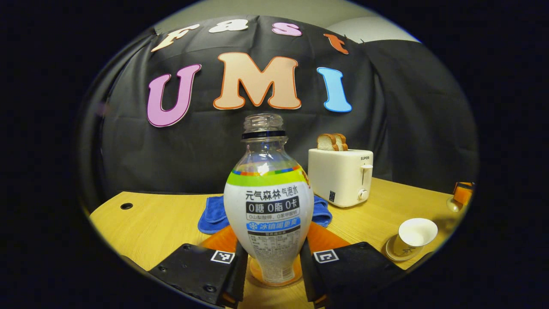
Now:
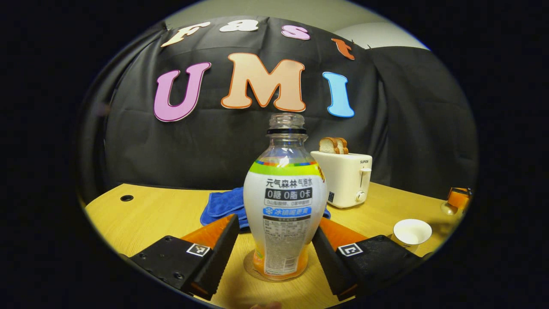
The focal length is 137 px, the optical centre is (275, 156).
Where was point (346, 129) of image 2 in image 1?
[344, 124]
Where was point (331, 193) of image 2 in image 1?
[332, 192]
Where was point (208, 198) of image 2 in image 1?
[205, 203]
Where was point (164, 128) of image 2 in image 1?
[159, 133]
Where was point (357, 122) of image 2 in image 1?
[356, 116]
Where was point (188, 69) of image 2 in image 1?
[178, 72]
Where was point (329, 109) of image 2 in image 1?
[326, 104]
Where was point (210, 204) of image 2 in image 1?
[208, 209]
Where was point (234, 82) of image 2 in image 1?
[225, 82]
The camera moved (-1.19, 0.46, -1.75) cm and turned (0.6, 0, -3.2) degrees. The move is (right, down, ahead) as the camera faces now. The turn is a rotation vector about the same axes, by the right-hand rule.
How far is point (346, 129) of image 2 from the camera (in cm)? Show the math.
In image 1: (344, 124)
Lens distortion: too large to triangulate
Depth by eye ≈ 70.2 cm
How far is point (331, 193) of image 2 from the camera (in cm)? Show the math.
In image 1: (332, 192)
Lens distortion: too large to triangulate
Depth by eye ≈ 37.9 cm
